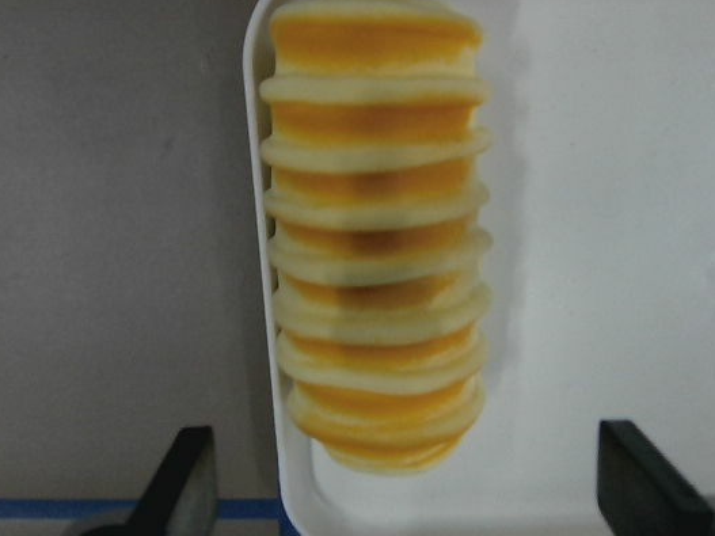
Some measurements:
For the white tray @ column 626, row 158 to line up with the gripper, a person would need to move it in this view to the left.
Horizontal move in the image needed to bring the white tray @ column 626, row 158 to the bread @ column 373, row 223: left.
